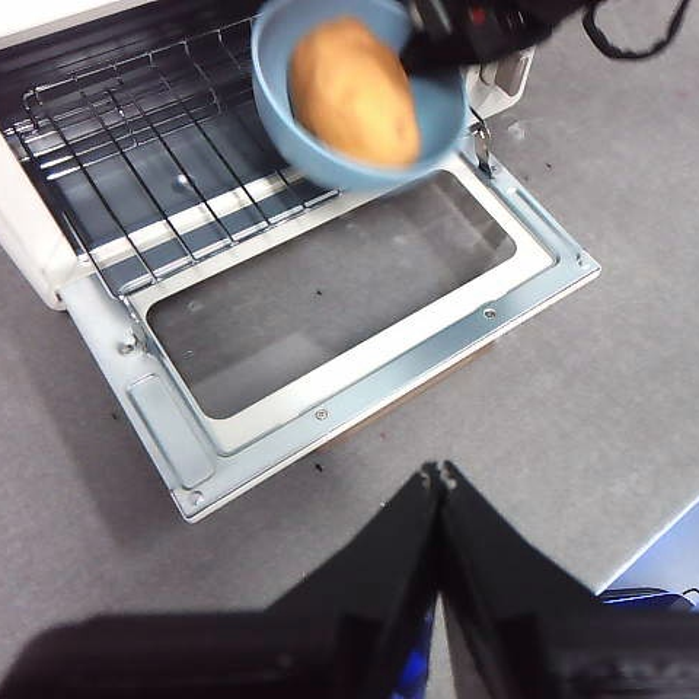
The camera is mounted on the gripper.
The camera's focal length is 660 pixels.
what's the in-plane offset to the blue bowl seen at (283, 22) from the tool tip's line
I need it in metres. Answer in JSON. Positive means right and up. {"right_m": -0.082, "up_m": 0.110}
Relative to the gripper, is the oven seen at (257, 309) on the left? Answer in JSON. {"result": true}
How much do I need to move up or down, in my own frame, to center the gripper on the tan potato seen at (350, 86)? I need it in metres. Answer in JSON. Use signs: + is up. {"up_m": 0.079}
